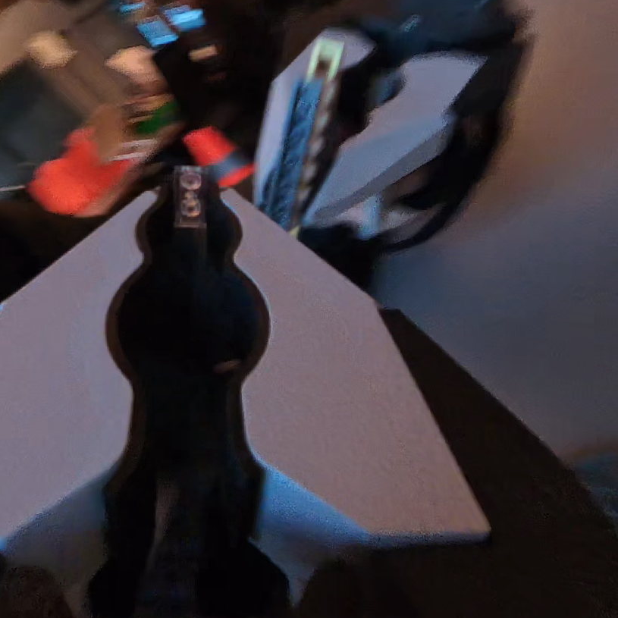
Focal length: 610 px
(1) How far back from the lens is the spot at pixel <542, 558>?
(A) 7cm (B) 18cm (C) 4cm (D) 11cm
Solution: (A) 7cm
(2) What's the depth to the spot at pixel <591, 167>?
(A) 90cm (B) 35cm (C) 56cm (D) 21cm
Solution: (B) 35cm
(3) Which is nearest the camera out of the spot at pixel <579, 515> and the spot at pixel <19, 271>?
(A) the spot at pixel <579, 515> (B) the spot at pixel <19, 271>
Solution: (A) the spot at pixel <579, 515>
(4) Judging from the image, how far is the spot at pixel <505, 250> from the spot at pixel <19, 271>?
(A) 31cm (B) 60cm (C) 113cm
Solution: (A) 31cm
(5) Measure how far the spot at pixel <591, 167> and the spot at pixel <530, 505> are from each other.
(A) 16cm (B) 31cm (C) 110cm (D) 59cm
Solution: (B) 31cm
(6) Which of these is closer to the viewer: the spot at pixel <530, 505> or the spot at pixel <505, 250>?
(A) the spot at pixel <505, 250> (B) the spot at pixel <530, 505>
Solution: (B) the spot at pixel <530, 505>
(7) Report the depth value at the spot at pixel <529, 198>.
(A) 76cm (B) 36cm (C) 161cm
Solution: (B) 36cm
(8) What's the length of the vector from the spot at pixel <542, 558> to the spot at pixel <529, 198>?
(A) 32cm (B) 141cm (C) 53cm (D) 86cm
Solution: (A) 32cm
